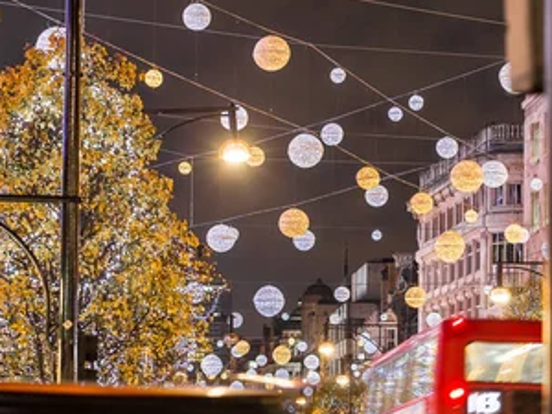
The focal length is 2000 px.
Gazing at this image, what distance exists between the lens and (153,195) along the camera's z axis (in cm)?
4339

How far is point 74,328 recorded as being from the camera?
23.7 m

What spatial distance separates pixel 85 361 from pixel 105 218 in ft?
59.6

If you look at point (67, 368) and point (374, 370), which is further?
point (374, 370)

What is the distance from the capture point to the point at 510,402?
26.6 m

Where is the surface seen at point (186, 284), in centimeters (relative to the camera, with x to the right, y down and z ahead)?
(-222, 193, 5013)

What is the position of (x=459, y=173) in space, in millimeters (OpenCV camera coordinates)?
(4018, -727, 43826)

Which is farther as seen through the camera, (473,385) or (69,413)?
(473,385)

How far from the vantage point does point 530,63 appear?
5251mm

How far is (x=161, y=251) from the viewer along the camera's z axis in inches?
1713

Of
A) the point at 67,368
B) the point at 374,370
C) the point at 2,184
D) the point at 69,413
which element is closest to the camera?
the point at 69,413

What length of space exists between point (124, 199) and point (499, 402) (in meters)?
17.7

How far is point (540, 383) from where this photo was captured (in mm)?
26987

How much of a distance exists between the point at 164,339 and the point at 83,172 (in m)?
4.38

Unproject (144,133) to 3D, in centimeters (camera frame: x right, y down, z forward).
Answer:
(-282, -158, 4321)

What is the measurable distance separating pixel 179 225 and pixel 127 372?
344cm

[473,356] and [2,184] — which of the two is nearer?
[473,356]

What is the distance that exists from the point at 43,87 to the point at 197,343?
9514 millimetres

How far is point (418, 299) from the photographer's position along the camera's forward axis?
217 feet

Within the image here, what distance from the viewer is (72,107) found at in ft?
78.3

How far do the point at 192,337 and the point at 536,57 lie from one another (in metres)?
43.5

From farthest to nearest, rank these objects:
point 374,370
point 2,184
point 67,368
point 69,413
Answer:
point 2,184 > point 374,370 > point 67,368 > point 69,413

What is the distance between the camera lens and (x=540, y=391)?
1057 inches
